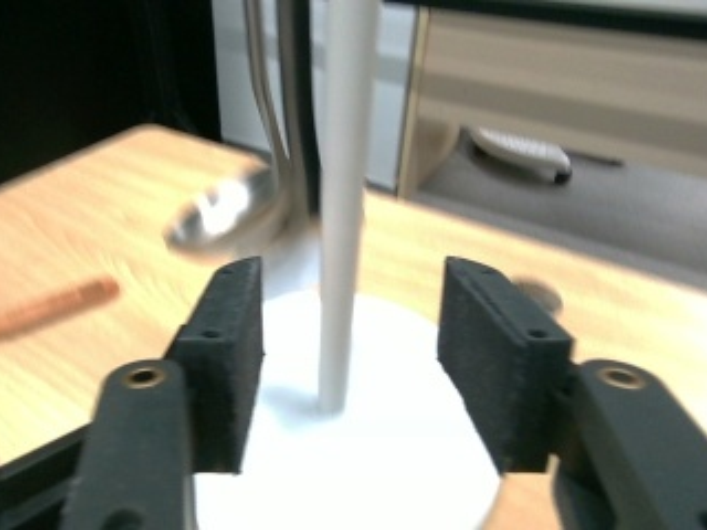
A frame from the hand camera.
<question>Work out how far the pole at (345, 199) is from the camera's viewpoint. Report lengths in inches. Round it.</question>
<answer>8</answer>
<question>the depth at the spot at pixel (277, 506) in inches? Round it.</question>
<answer>10</answer>
<question>camera to the spot at pixel (1, 146) distance pls
Report lengths in inches. Round it.</question>
<answer>52</answer>
<question>Camera-wise, the spot at pixel (467, 343) or the spot at pixel (330, 255), which is closer?</question>
<answer>spot at pixel (467, 343)</answer>
<question>Between the spot at pixel (1, 146) and the pole at (345, 199), what's the distance in inches? Round it.</question>
<answer>62</answer>
<question>Say the depth of the spot at pixel (237, 142). Report lengths in inches. Round it.</question>
<answer>73</answer>
<question>Is the spot at pixel (650, 140) set back farther from the camera than the spot at pixel (555, 341)? Reply YES or NO.</question>
<answer>YES</answer>
